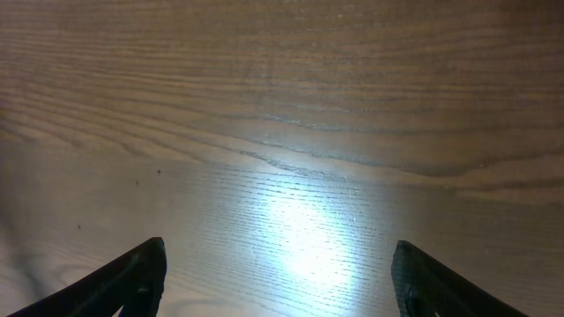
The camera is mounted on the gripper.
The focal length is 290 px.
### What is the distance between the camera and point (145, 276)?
approximately 8.7 cm

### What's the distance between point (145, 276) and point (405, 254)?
approximately 8.2 cm

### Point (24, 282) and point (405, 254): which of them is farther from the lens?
point (24, 282)

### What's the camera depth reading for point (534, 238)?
approximately 23.1 cm

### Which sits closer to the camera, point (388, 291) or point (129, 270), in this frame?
point (129, 270)

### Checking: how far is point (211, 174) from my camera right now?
approximately 30.6 cm

